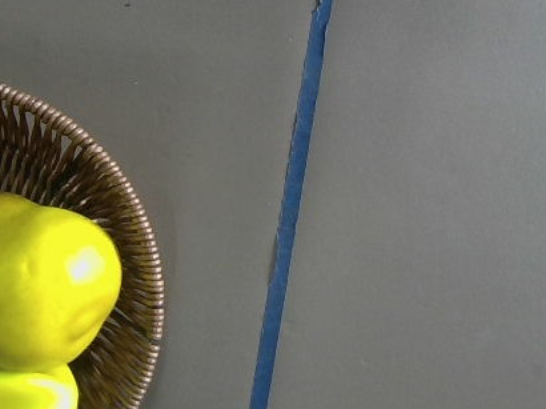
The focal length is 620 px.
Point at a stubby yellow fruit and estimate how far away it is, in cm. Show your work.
Position in the image: (40, 284)
Edge pixels: (36, 371), (42, 207)
Span in pixels = sqrt((42 - 36)^2 + (371 - 207)^2) = 164 px
True span: about 7.6 cm
Distance = focal length * true span / span in pixels = 620 * 7.6 / 164 = 28.7 cm
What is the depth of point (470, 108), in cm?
35.6
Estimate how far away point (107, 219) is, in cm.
32.8
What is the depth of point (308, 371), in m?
0.36
